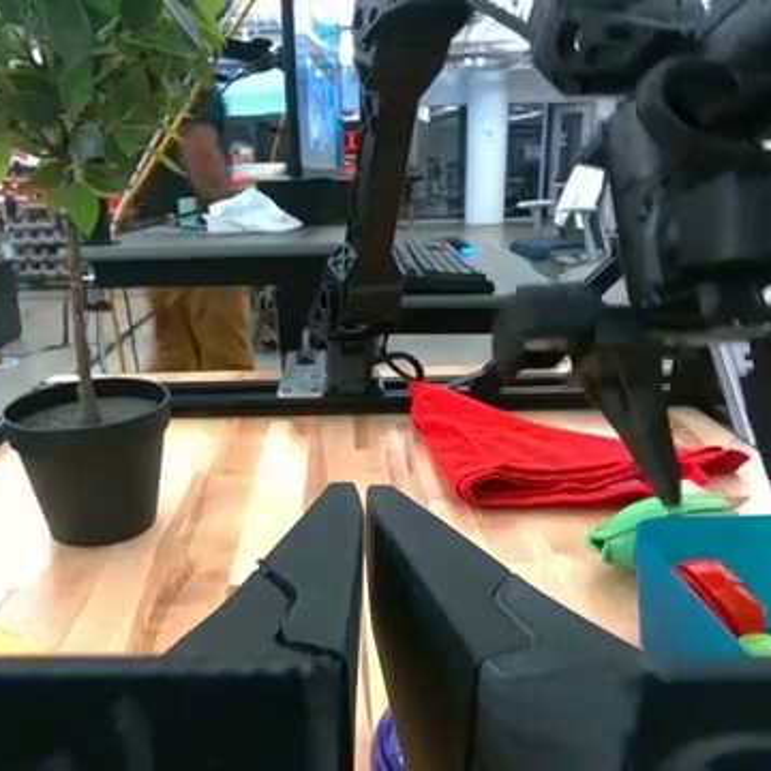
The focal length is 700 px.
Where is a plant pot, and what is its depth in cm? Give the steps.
Pixel: (91, 463)
Opposite edges: (24, 462), (161, 462)
Size in pixels = 161 - 24 = 137 px
Actual size ≈ 9.7 cm
Depth = focal length × actual size / size in pixels = 700 × 9.7 / 137 = 49.6 cm
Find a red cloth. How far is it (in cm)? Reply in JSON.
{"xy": [519, 463], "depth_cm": 58.2}
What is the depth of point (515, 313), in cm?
33.4
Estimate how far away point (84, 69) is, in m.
0.417
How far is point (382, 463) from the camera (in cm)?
63.0
